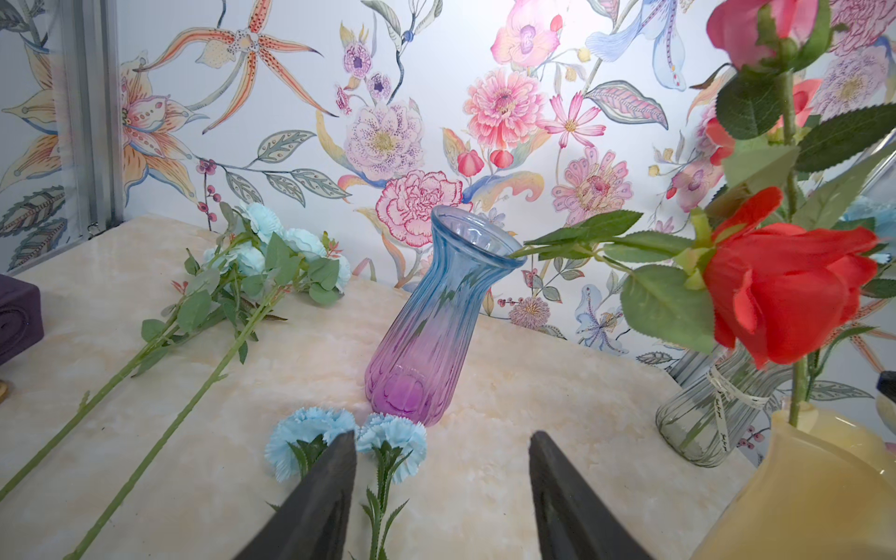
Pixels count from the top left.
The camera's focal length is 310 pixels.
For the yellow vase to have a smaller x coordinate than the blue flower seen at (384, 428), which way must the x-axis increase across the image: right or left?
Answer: left
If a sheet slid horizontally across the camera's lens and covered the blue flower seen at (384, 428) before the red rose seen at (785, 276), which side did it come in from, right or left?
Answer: left
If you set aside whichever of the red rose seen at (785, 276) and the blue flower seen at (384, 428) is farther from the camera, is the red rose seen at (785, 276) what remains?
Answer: yes
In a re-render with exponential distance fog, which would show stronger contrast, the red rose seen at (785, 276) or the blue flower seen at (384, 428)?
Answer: the red rose
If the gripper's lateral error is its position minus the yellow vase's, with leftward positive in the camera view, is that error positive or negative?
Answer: positive
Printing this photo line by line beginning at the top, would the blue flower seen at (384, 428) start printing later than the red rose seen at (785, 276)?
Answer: yes
